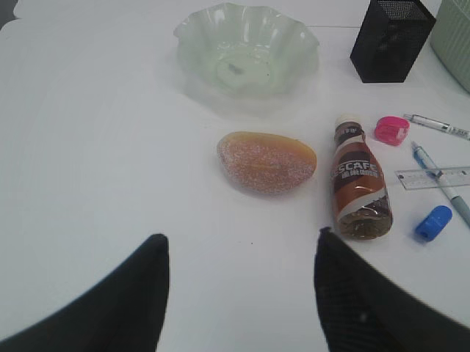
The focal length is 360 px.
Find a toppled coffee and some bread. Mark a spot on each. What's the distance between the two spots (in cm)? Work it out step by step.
Toppled coffee: pixel (358, 184), depth ≈ 38.2 cm
Bread: pixel (266, 161), depth ≈ 38.9 cm
Gap across the image ≈ 9.8 cm
Depth gap = 38.9 - 38.2 = 0.7 cm
Straight-line distance = sqrt(gap across the image^2 + depth gap^2) = sqrt(9.8^2 + 0.7^2) = 9.8 cm
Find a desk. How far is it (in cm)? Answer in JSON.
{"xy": [96, 146], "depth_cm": 45.7}
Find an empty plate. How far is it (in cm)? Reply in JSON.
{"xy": [245, 48], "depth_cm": 60.7}
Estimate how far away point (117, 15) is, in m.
0.650
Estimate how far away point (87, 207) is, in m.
0.401
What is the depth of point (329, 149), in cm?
48.6
